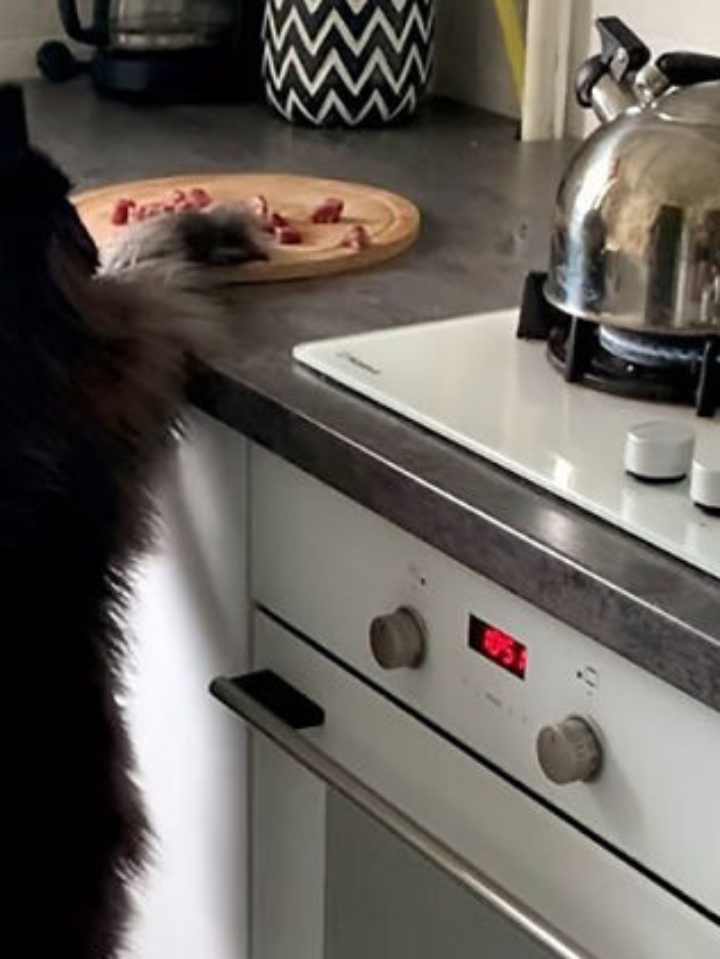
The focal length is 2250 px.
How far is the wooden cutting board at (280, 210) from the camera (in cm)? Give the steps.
Endpoints: (83, 223), (421, 223)
Physical size: about 27.8 cm
Size in pixels = 421 - 83 = 338 px
Distance from the camera = focal length * physical size / size in pixels = 2250 * 27.8 / 338 = 185.1 cm
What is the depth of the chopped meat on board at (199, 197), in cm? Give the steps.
Endpoints: (110, 207), (367, 225)
Physical size: about 20.8 cm
Size in pixels = sqrt((367 - 110)^2 + (225 - 207)^2) = 258 px
Distance from the camera = focal length * physical size / size in pixels = 2250 * 20.8 / 258 = 181.4 cm
